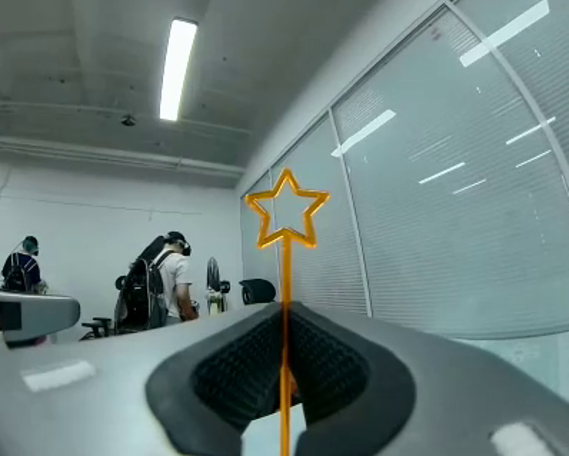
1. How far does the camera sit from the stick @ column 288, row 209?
213.9 cm
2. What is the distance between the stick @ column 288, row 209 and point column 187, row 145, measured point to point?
232.0 cm
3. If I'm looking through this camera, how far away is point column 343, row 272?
147.9 cm
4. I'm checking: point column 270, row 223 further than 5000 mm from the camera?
no
